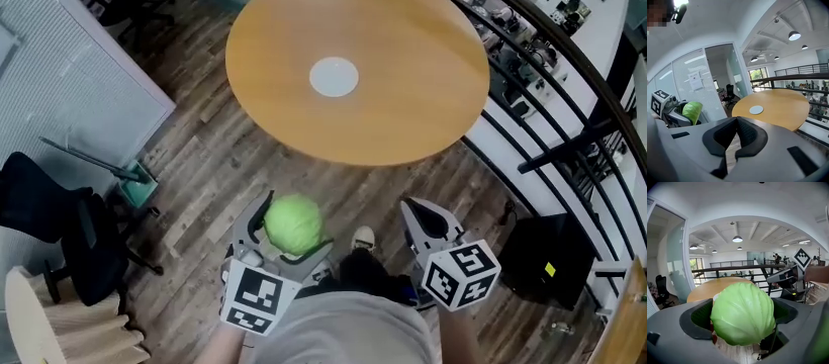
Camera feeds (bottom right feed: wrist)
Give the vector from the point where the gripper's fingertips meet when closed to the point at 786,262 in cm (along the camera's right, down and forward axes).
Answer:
(19.8, -10.0, 7.6)

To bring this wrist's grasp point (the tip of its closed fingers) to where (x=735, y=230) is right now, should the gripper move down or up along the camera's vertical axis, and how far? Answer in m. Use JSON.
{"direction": "up", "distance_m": 3.356}

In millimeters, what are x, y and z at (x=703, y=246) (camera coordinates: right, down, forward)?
(-2749, -2110, 3702)

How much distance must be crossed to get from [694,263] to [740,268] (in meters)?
5.977

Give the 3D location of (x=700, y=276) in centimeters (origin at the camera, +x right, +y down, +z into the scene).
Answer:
(-434.8, 43.0, 552.4)

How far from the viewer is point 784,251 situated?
5941mm

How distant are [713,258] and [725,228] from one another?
4274mm

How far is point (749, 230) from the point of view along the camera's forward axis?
12.802 feet

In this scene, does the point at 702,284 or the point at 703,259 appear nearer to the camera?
the point at 702,284

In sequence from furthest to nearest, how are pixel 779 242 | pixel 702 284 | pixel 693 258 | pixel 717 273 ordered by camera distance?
pixel 779 242
pixel 693 258
pixel 717 273
pixel 702 284

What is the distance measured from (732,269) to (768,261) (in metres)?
6.438

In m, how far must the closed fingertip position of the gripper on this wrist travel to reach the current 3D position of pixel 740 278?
0.969

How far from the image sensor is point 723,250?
6391mm

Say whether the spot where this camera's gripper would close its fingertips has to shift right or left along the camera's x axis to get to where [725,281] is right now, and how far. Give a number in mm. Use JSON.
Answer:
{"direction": "left", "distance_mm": 267}

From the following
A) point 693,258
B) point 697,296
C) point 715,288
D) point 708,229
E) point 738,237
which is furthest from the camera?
point 693,258

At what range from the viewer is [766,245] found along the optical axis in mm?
6009

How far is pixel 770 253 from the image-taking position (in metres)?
6.320

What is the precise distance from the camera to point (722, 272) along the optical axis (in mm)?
7048

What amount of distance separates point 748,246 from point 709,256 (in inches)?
209.30

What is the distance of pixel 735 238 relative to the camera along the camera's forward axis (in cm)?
235.6

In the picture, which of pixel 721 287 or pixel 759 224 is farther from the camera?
pixel 759 224

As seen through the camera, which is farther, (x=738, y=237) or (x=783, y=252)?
(x=783, y=252)

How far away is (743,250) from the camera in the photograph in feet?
20.800

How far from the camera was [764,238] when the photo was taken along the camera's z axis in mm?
4854

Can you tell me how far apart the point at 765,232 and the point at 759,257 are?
10.275ft

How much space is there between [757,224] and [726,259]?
5.051 m

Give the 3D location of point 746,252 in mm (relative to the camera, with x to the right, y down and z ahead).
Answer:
(983, -2573, 6419)
